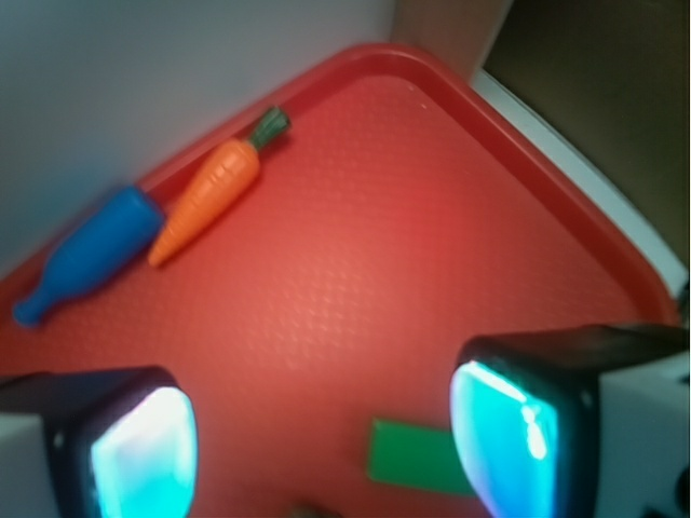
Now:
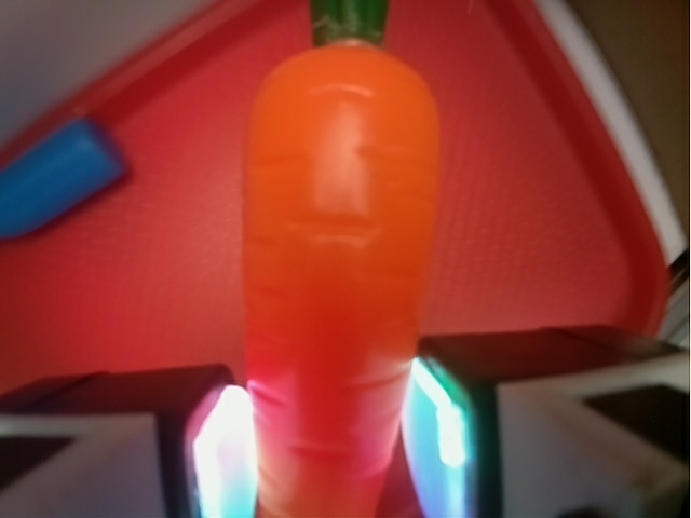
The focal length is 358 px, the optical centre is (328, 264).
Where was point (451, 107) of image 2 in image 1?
[432, 188]
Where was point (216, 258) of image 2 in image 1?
[228, 336]
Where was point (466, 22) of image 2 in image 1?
[434, 121]
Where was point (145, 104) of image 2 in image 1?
[172, 208]
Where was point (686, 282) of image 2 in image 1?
out of view
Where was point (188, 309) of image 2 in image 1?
[200, 388]
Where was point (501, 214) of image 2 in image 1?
[497, 275]
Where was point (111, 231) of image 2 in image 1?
[135, 316]
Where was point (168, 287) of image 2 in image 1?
[183, 367]
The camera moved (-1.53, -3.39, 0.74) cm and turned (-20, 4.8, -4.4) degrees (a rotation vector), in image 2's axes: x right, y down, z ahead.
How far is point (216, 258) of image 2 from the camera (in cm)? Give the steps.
Same point in image 1: (228, 336)
Lens distortion: small
Without the rotation = (228, 336) rotated by (20, -4.8, 4.4) degrees = (195, 201)
Disparity in y = 201 − 258 = -57 px
Pixels from centre = 201 − 264 = -63 px
Depth = (focal length × move down − pixels from centre × move ahead) / disparity = (358 × (-3.39) − (-63) × 0.74) / (-57) = (-1213.62 − (-46.62)) / (-57) = -1167 / (-57) = 20.5 cm
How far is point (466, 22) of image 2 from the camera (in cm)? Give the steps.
Same point in image 1: (434, 121)
Lens distortion: too large to triangulate
Depth by eye ≈ 20.3 cm
